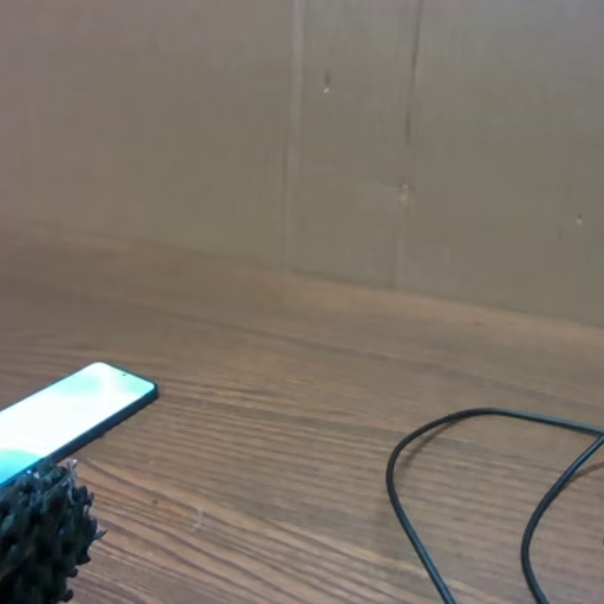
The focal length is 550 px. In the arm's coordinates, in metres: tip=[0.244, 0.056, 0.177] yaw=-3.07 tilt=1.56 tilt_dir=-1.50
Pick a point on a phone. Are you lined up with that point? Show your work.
Phone: at (41, 428)
Spot straight below the gripper: below the image
Offset right in the image: about -0.220 m
Offset up in the image: about 0.238 m
Image right, in the arm's axes = (cos(yaw), sin(yaw)) = (cos(-3.07), sin(-3.07)) = (-0.997, -0.072)
Image up, in the arm's axes = (-sin(yaw), cos(yaw)) = (0.072, -0.997)
Move = offset right * image right + offset up * image up = -0.220 * (-0.997, -0.072) + 0.238 * (0.072, -0.997) = (0.236, -0.221) m
Target = tip + move = (0.244, 0.056) + (0.236, -0.221) = (0.480, -0.165) m
Distance to move = sqrt(0.236^2 + (-0.221)^2) = 0.323 m
Lined up (within 0.02 m)? 0.323 >= 0.02, so no
